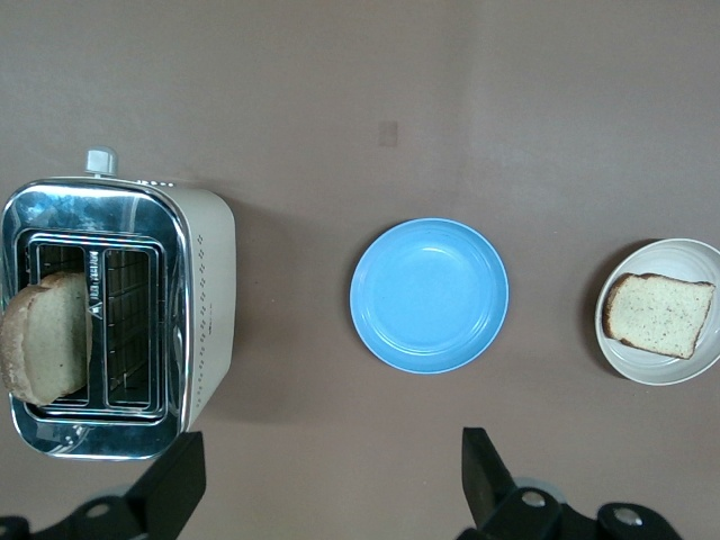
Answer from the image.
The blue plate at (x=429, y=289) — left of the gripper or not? no
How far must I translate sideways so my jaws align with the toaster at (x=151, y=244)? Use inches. 6.4 in to the left
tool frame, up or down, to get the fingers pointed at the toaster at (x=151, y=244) up
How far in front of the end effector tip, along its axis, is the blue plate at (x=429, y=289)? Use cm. 39.2 cm
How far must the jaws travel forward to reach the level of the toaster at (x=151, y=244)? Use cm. 19.7 cm
